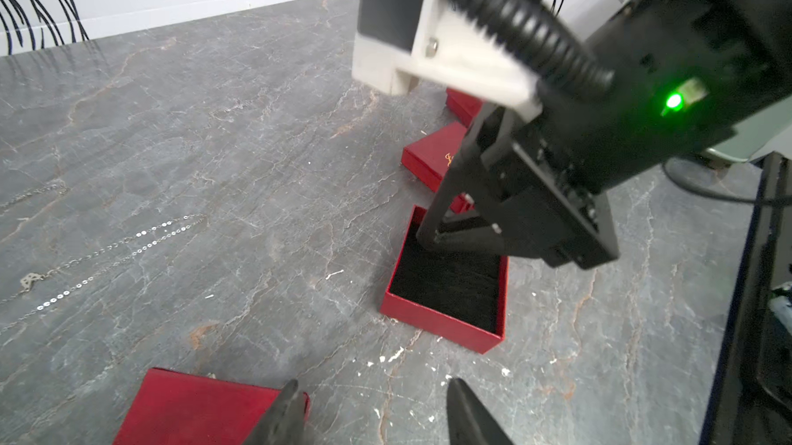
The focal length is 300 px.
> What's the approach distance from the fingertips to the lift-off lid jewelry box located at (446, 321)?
90 millimeters from the fingertips.
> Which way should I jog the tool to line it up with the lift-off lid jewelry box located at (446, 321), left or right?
Hmm, right.
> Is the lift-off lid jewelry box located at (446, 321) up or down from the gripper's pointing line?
It's down.
